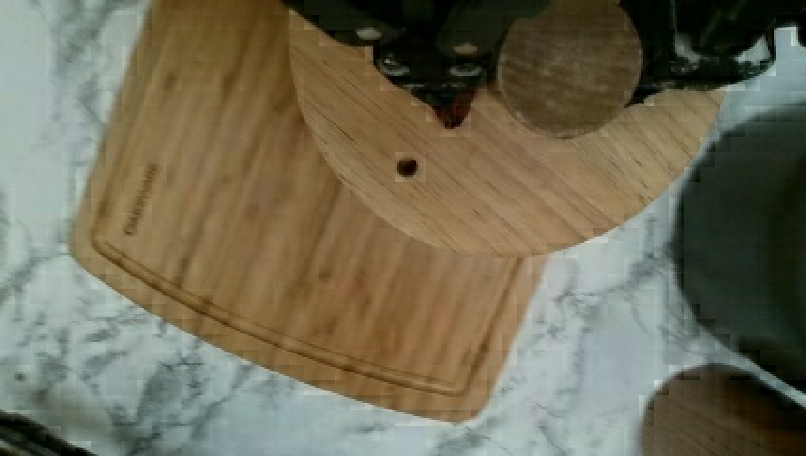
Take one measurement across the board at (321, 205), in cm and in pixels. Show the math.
Actual size ≈ 28.8 cm
Endpoints: (113, 117), (529, 293)
Apparent size = √((529 - 113)² + (293 - 117)²) = 452 px
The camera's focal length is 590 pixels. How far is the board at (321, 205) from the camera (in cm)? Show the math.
Distance from the camera = focal length × actual size / apparent size = 590 × 28.8 / 452 = 37.6 cm
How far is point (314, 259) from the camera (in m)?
0.368
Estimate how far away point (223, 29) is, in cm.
37.0
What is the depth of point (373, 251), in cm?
36.4
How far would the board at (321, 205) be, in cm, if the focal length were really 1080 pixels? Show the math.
Distance from the camera = focal length × actual size / apparent size = 1080 × 28.8 / 452 = 68.8 cm
